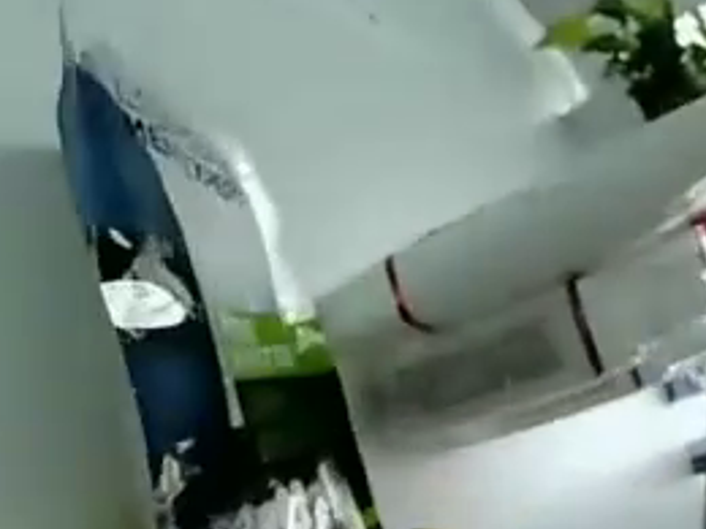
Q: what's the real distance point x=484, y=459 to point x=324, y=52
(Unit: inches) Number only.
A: 8.4
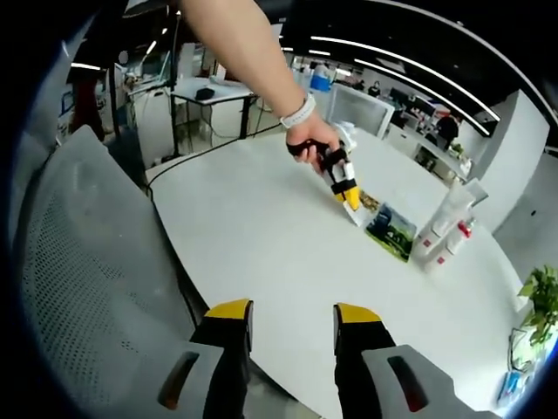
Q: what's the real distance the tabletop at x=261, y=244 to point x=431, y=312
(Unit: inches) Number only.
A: 13.6
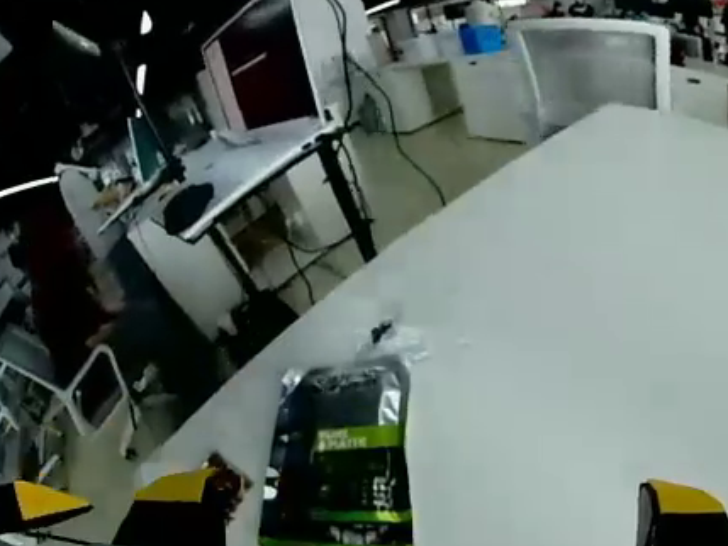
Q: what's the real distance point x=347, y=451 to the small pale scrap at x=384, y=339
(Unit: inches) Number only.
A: 4.1
